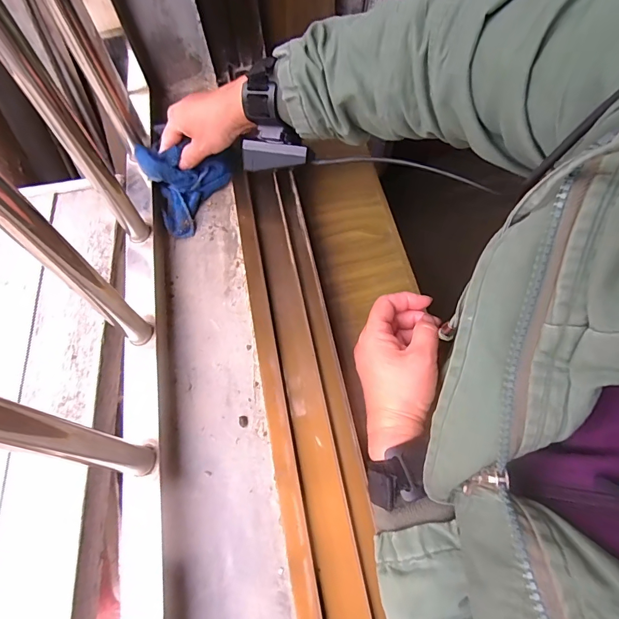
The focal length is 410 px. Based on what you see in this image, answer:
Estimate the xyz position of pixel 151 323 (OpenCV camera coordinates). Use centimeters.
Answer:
(-15.0, 1.4, 38.6)

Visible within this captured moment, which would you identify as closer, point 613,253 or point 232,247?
point 613,253

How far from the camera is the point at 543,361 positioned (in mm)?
166

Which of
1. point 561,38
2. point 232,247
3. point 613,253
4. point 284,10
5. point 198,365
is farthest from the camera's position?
point 284,10

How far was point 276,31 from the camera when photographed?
522 mm

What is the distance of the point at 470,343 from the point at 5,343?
429mm

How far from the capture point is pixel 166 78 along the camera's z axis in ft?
1.82

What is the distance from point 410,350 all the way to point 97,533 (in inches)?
11.74

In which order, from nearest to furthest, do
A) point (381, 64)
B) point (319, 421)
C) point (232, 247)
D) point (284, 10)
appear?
point (381, 64) → point (319, 421) → point (232, 247) → point (284, 10)

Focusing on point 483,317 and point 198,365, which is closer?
point 483,317

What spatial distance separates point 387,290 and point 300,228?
112 mm

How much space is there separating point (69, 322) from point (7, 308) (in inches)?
3.00

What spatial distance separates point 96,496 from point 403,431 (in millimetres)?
266

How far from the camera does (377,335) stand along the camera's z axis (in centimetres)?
31.5

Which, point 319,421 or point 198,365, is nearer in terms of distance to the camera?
point 319,421

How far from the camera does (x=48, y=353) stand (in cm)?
38.8

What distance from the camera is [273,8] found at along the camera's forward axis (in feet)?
1.65

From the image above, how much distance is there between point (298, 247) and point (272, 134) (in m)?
0.11

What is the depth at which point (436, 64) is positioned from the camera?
0.28 metres

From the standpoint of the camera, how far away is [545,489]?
0.19 metres

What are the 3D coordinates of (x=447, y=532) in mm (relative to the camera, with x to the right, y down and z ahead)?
(85, 137, 249)

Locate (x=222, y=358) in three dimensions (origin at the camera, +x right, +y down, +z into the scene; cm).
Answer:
(-8.5, 4.8, 39.7)

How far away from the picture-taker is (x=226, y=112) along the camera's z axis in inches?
15.46
